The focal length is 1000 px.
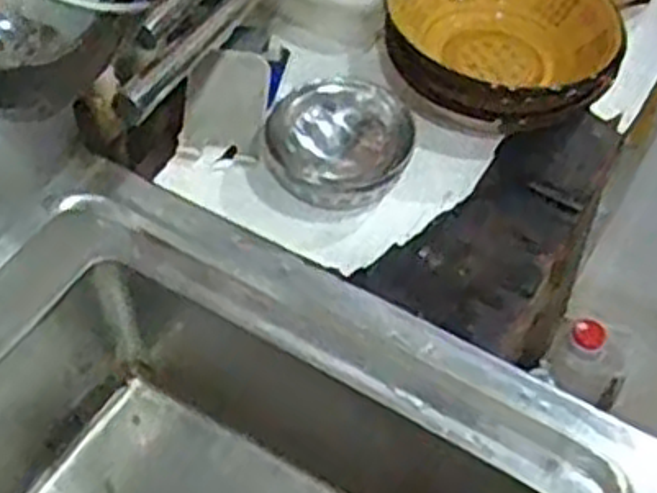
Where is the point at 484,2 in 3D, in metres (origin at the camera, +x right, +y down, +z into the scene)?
(0.137, -0.215, 0.867)

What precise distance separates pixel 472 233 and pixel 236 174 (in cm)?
19.7

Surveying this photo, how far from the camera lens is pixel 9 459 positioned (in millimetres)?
821

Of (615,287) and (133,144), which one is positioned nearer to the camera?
(133,144)

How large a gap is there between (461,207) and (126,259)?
26.3cm

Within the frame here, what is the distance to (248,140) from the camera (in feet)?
2.711

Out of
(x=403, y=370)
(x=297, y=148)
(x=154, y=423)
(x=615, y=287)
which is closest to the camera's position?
(x=403, y=370)

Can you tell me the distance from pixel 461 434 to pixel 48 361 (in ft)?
1.107

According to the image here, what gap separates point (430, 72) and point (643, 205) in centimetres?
87.8

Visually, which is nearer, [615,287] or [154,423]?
[154,423]

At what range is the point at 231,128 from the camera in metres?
0.829

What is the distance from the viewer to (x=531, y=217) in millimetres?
791

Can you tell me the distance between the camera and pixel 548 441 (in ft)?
2.270

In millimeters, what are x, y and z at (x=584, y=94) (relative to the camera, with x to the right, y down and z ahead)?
(206, -123, 795)

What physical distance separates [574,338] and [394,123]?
529mm

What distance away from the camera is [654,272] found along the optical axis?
5.240ft

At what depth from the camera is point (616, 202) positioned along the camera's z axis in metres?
1.554

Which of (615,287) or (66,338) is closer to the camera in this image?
(66,338)

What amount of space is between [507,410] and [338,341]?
13.0 cm

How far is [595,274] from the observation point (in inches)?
64.06

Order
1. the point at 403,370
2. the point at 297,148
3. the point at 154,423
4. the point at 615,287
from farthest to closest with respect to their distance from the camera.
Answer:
the point at 615,287
the point at 154,423
the point at 297,148
the point at 403,370

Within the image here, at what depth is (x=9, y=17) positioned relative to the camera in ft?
2.048

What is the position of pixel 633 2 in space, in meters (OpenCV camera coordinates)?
(0.286, -0.229, 0.923)
